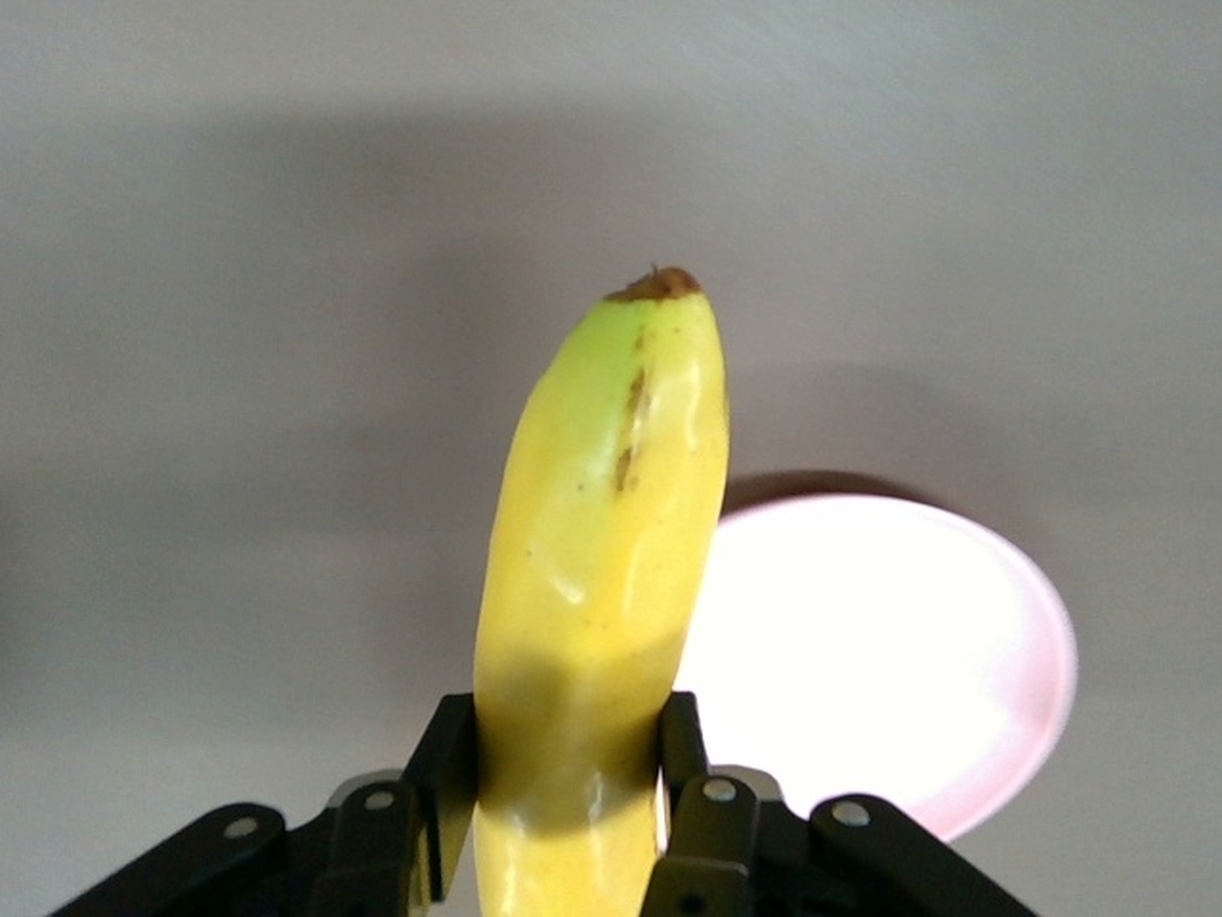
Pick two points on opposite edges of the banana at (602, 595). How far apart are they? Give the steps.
True span: about 3.7 cm
Edges: (487, 574), (690, 612)
Span in pixels = sqrt((690 - 487)^2 + (612 - 574)^2) = 207 px
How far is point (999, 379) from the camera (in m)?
0.26
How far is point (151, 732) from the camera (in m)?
0.33
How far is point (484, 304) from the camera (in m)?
0.25
